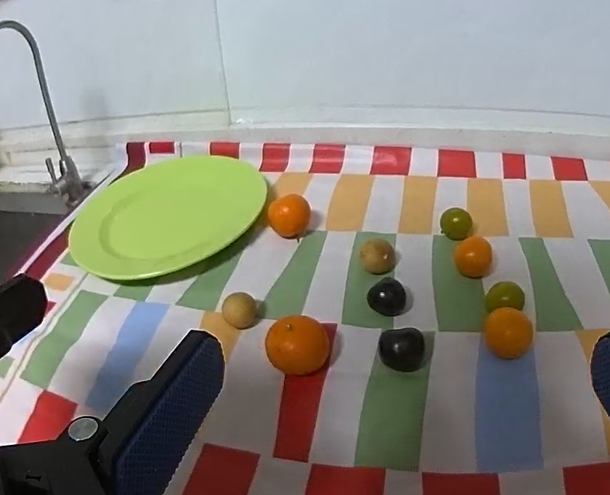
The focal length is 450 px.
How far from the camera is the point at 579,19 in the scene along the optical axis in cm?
36.5

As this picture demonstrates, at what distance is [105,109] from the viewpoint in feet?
1.901

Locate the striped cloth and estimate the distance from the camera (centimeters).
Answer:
(460, 435), 23.3 centimeters

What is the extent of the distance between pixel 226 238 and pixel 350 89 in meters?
0.228

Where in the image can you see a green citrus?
(456, 222)

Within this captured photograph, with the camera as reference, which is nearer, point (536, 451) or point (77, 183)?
point (536, 451)

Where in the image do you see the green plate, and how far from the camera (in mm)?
(139, 239), 431 mm

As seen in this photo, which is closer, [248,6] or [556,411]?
[556,411]

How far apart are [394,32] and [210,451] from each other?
0.424 meters

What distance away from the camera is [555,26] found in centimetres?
37.8

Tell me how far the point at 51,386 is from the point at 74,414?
3.8 centimetres

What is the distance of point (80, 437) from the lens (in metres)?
0.073

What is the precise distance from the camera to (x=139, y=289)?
1.234 feet

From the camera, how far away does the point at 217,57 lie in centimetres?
49.6

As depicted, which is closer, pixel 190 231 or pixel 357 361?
pixel 357 361

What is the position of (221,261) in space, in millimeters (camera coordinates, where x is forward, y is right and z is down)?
(394, -74, 13)

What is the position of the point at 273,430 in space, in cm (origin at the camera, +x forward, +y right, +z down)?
(25.7, -2.3, 11.0)

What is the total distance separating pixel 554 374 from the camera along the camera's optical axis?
9.83 inches

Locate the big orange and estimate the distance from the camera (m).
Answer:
(296, 344), 0.275 m

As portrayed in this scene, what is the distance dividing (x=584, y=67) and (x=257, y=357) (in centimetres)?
44.6

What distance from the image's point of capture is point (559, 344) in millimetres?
268

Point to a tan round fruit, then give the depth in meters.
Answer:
[240, 309], 0.320 meters
